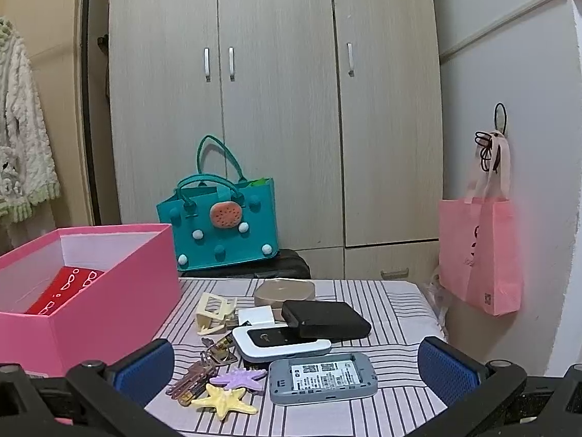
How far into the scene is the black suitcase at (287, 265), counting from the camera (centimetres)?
About 105 cm from the camera.
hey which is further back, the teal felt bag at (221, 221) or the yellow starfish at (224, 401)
the teal felt bag
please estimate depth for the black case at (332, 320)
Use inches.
I'd estimate 16 in.
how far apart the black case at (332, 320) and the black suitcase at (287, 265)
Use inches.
Roughly 25 in in a straight line.
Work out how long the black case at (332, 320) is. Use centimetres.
Maybe 10 cm.
